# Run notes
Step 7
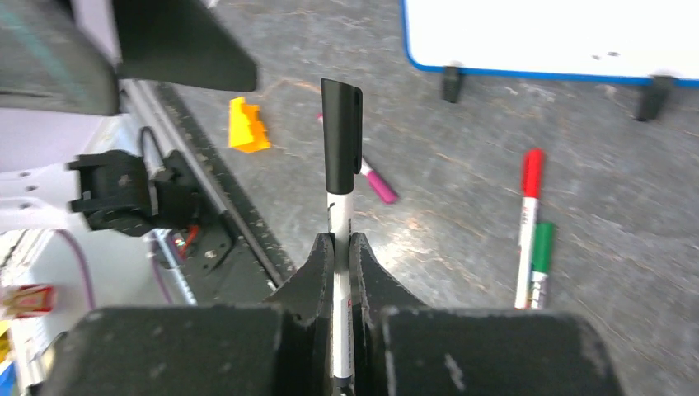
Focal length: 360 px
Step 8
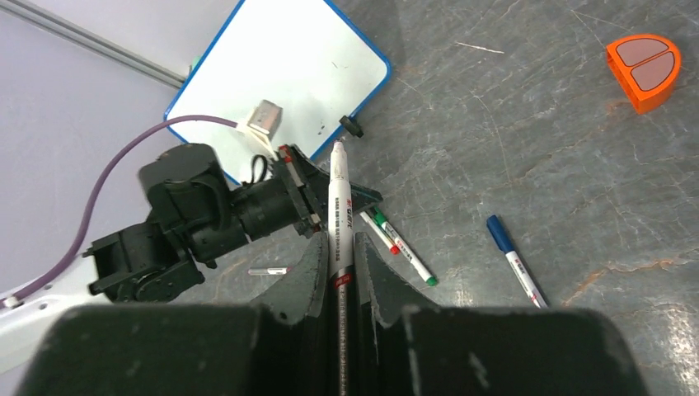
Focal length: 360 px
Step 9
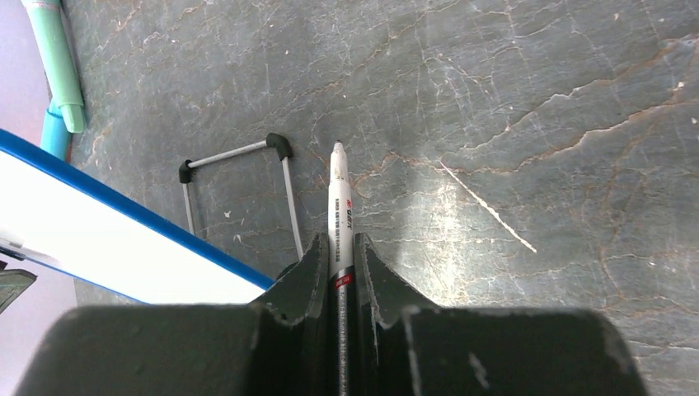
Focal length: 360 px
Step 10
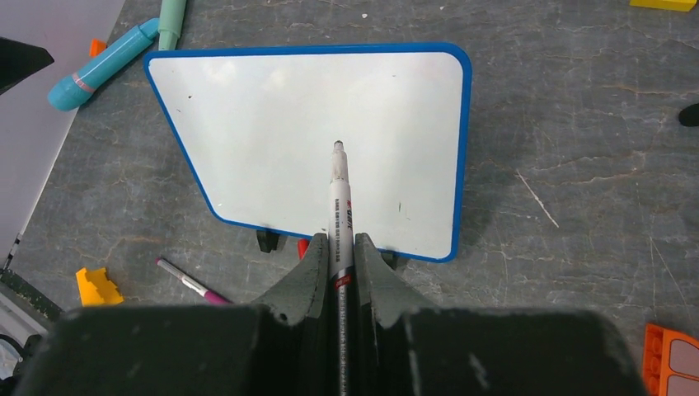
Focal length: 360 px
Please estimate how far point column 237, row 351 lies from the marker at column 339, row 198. 12.0 centimeters
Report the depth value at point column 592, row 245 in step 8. 32.4 centimeters
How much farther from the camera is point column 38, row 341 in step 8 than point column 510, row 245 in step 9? 9.6 centimeters
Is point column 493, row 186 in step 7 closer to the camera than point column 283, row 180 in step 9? no
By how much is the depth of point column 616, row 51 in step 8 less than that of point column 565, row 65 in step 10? 5.4 centimeters
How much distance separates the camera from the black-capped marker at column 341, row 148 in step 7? 12.9 centimeters
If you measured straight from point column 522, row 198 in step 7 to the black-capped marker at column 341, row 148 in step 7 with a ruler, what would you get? 23.7 centimeters
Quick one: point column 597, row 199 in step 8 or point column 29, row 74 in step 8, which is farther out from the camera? point column 29, row 74 in step 8
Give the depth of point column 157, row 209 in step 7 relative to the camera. 42.4 centimeters
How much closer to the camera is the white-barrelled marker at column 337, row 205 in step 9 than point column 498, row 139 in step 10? 24.5 centimeters
